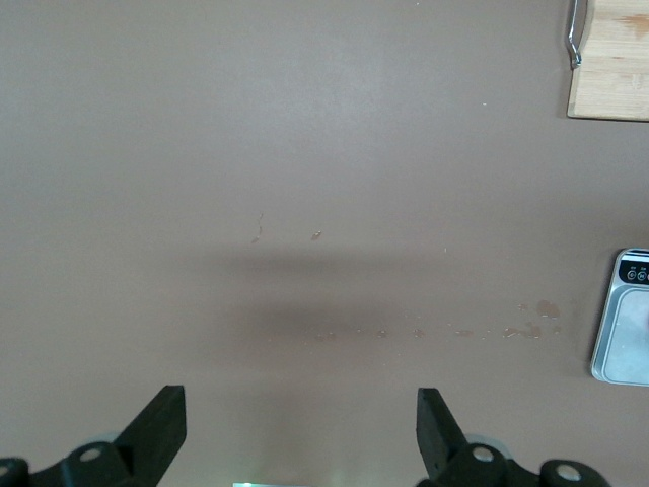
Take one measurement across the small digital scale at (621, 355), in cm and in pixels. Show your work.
Physical size ≈ 18.7 cm
Opposite edges: (620, 254), (620, 383)
Size in pixels = 383 - 254 = 129 px
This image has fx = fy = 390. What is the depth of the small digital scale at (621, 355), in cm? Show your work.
Depth = focal length × physical size / size in pixels = 390 × 18.7 / 129 = 56.5 cm
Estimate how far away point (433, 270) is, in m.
0.563
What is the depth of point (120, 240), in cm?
55.4
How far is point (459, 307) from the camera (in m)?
0.574
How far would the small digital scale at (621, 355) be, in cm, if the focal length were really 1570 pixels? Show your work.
Depth = focal length × physical size / size in pixels = 1570 × 18.7 / 129 = 227.6 cm
